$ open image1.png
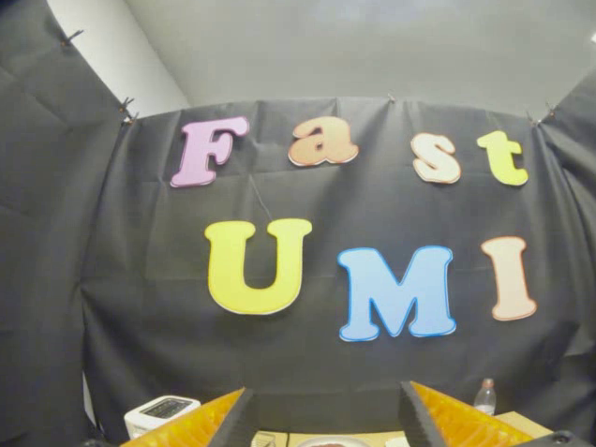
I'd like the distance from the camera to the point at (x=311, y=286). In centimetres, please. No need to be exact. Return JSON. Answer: {"answer_cm": 91}
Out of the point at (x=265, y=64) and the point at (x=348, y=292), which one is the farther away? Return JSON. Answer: {"answer": "point at (x=265, y=64)"}
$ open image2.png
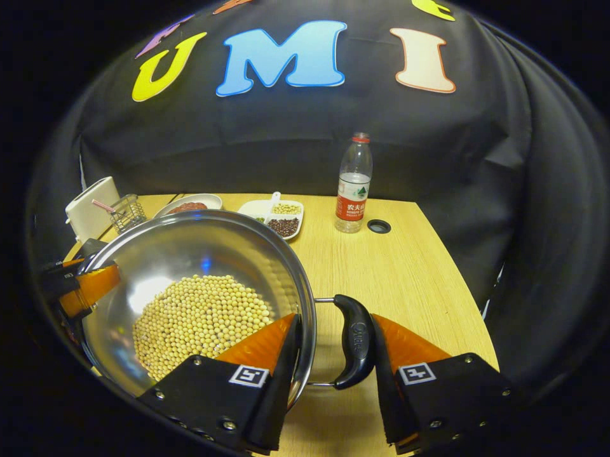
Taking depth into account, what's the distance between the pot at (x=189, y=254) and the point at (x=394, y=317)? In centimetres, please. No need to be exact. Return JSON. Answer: {"answer_cm": 29}
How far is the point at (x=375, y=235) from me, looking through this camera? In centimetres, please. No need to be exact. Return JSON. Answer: {"answer_cm": 41}
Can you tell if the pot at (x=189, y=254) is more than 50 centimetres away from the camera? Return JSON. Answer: {"answer": false}
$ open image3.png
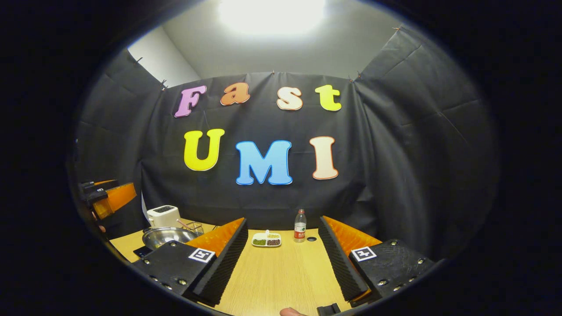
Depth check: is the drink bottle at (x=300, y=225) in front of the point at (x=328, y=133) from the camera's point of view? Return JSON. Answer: {"answer": true}
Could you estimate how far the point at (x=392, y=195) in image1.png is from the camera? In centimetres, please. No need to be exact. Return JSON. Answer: {"answer_cm": 101}
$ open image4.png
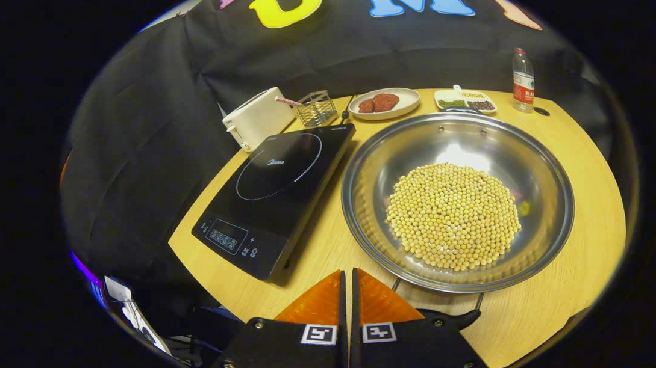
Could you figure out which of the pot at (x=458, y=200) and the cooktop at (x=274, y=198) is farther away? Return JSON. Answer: {"answer": "cooktop"}
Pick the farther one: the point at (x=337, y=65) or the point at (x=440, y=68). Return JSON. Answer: {"answer": "point at (x=337, y=65)"}
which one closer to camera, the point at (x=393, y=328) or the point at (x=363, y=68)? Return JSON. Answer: {"answer": "point at (x=393, y=328)"}
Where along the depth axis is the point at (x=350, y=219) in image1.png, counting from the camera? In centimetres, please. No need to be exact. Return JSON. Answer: {"answer_cm": 99}
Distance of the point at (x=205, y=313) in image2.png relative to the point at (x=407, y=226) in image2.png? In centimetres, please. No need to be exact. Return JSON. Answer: {"answer_cm": 44}
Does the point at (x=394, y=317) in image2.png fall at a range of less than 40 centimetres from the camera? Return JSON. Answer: {"answer": true}
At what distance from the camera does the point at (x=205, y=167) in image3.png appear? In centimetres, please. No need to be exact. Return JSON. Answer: {"answer_cm": 83}
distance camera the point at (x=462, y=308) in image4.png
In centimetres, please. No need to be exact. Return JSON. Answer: {"answer_cm": 13}
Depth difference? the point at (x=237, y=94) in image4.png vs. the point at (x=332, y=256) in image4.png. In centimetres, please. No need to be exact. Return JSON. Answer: {"answer_cm": 52}
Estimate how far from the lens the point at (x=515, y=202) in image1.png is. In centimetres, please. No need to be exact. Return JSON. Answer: {"answer_cm": 95}
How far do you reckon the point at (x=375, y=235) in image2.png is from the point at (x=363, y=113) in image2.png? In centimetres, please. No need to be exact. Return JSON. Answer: {"answer_cm": 34}
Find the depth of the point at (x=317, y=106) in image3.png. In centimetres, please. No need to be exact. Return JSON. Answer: {"answer_cm": 91}
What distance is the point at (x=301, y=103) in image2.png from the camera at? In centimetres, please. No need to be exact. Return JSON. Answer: {"answer_cm": 42}
